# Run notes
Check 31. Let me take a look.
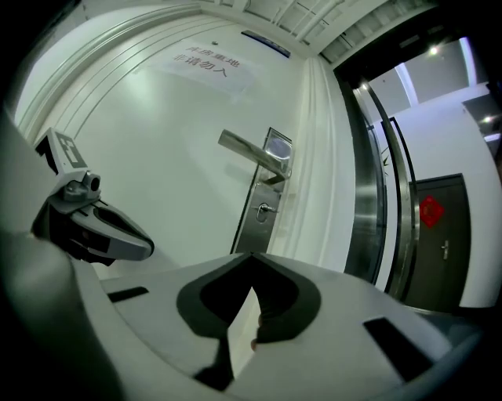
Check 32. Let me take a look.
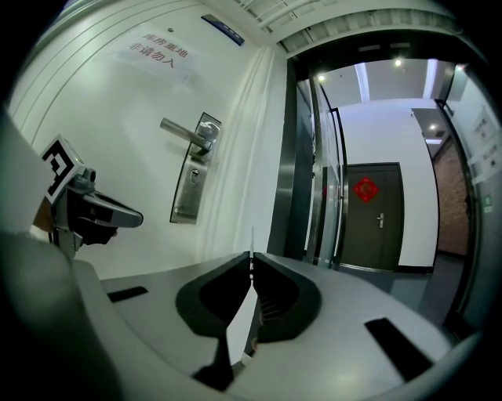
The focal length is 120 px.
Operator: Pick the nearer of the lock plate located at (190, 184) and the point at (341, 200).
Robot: The lock plate located at (190, 184)
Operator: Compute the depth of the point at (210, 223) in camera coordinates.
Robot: Around 30.8 centimeters
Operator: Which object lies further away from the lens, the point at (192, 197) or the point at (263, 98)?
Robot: The point at (263, 98)
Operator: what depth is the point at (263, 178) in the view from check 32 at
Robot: Around 44.8 centimeters
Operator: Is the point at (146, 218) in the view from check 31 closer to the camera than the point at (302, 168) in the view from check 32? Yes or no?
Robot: Yes
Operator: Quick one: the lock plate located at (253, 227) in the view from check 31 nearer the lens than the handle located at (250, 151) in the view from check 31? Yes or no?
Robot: No
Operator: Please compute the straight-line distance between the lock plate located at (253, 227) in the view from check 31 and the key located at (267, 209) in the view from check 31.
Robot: Around 4.4 centimeters
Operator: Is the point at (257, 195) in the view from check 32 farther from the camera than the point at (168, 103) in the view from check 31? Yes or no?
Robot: Yes
